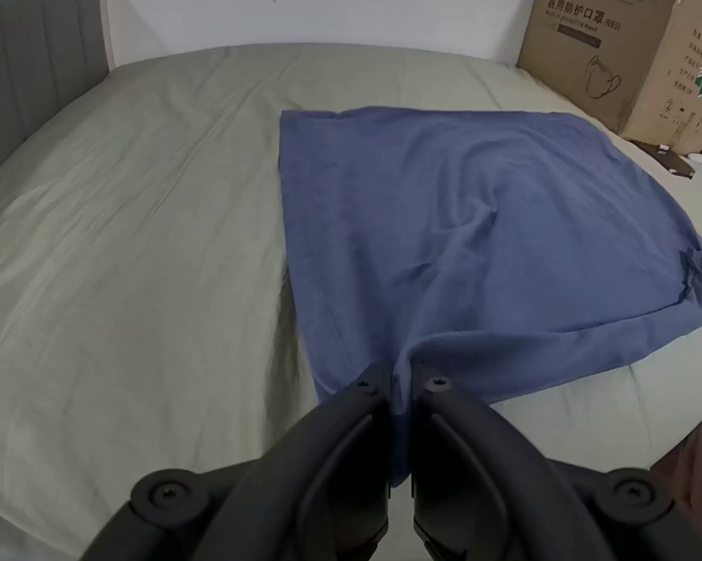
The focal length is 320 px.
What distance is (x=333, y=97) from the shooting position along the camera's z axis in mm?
510

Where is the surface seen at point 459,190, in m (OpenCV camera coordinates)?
(0.113, -0.093, 0.314)

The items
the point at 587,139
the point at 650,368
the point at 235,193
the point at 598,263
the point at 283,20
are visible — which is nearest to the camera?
the point at 650,368

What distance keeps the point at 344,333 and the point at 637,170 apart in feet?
1.918

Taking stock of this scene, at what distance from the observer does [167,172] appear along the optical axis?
1.146 feet

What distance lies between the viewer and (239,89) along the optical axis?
531 millimetres

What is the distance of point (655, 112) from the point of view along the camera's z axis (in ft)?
1.650

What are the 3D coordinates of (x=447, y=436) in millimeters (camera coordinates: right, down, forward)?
(23, 40, 73)

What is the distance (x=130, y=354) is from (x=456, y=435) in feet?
0.778

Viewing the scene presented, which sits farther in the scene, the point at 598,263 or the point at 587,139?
the point at 587,139

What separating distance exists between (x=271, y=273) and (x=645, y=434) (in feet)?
1.108

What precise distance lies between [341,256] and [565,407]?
0.700 ft

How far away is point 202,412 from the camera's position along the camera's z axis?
0.191 meters

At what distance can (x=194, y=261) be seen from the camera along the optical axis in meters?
0.267

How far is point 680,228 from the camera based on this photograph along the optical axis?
30.4cm

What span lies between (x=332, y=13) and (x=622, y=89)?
0.899m

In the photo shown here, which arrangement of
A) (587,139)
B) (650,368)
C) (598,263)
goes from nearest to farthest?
1. (650,368)
2. (598,263)
3. (587,139)

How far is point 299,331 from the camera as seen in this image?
23.3 cm

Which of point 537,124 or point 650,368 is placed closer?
point 650,368

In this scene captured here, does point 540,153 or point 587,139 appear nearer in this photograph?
point 540,153

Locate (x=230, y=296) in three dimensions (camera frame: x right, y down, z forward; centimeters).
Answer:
(-9.5, 1.4, 24.8)

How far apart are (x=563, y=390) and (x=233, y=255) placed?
0.953ft

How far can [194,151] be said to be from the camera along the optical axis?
38.2 centimetres
